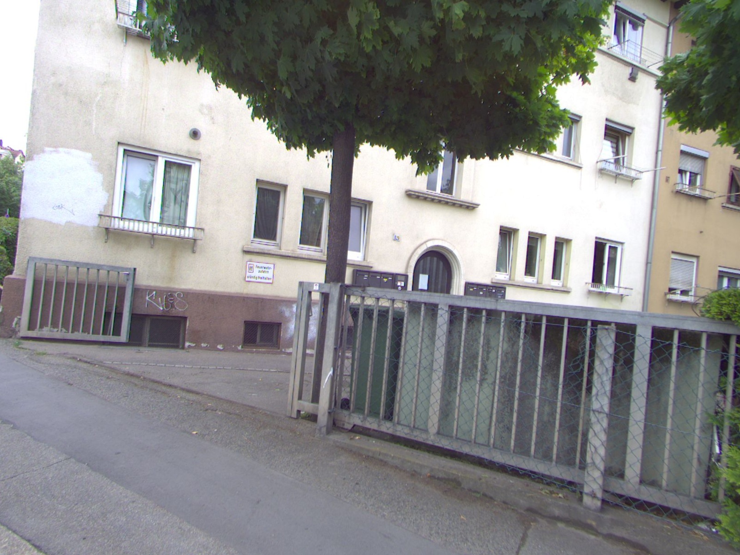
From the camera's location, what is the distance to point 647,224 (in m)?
12.5

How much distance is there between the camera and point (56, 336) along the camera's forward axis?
256 inches

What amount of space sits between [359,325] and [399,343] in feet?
1.27

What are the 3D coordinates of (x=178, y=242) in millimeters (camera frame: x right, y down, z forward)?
(-3117, -550, 7403)

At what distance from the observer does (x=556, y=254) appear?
11898 millimetres

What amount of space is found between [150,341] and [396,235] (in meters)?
4.82

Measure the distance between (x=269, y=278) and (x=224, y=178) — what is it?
5.89ft

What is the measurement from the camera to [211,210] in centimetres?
762

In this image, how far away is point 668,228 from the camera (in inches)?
505

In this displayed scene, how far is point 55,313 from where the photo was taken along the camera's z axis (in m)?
6.58

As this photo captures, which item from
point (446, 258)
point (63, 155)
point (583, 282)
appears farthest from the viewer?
point (583, 282)

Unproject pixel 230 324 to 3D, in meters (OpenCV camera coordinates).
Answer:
(-2.36, 0.77, 7.68)

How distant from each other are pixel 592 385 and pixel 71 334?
273 inches

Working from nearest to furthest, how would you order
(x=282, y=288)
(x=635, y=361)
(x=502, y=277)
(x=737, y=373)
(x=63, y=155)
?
(x=737, y=373) → (x=635, y=361) → (x=63, y=155) → (x=282, y=288) → (x=502, y=277)

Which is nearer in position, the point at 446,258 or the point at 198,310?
the point at 198,310

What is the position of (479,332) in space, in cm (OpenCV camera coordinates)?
(82, 40, 345)

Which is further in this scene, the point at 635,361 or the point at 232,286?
the point at 232,286

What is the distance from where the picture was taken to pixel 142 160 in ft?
24.2

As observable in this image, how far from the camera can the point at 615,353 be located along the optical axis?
2.80 meters

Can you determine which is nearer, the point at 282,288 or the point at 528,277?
the point at 282,288

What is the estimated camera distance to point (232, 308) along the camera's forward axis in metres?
7.71

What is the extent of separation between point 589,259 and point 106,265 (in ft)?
34.8

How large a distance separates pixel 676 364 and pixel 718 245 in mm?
13871
